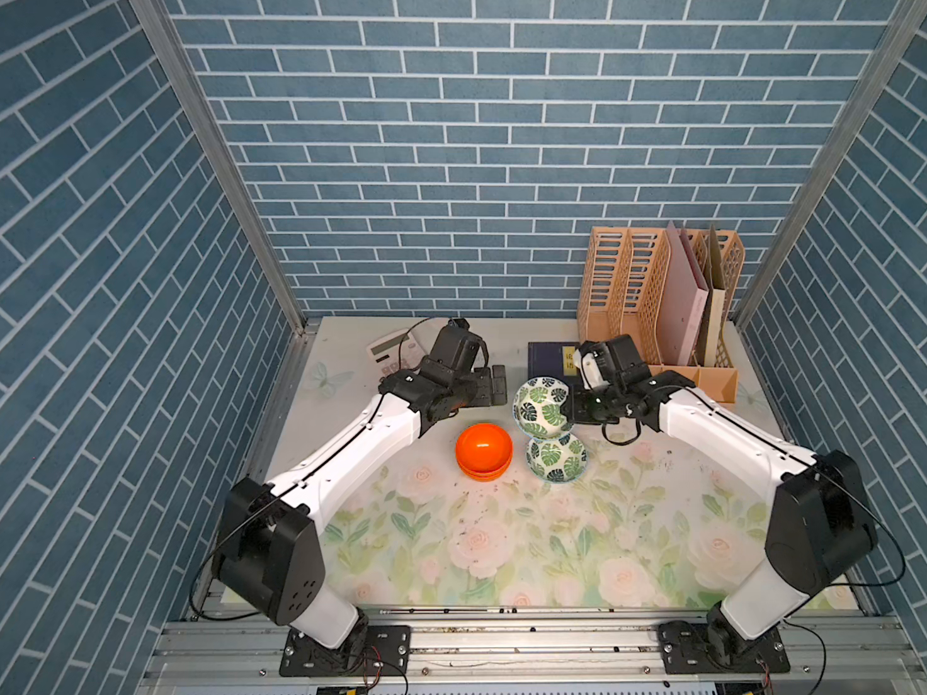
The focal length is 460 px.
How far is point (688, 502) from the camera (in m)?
0.924
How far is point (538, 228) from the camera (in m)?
1.053
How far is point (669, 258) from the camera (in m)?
1.006
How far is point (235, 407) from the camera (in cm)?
98.6
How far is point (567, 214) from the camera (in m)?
1.031
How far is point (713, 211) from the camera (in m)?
1.028
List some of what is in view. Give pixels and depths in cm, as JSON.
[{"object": "tan folder", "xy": [714, 327], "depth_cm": 94.8}]
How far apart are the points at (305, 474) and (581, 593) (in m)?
0.567
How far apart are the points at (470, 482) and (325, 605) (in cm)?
40.0
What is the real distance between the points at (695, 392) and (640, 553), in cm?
40.9
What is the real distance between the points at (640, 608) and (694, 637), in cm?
9.2
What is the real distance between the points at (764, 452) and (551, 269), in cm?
74.1
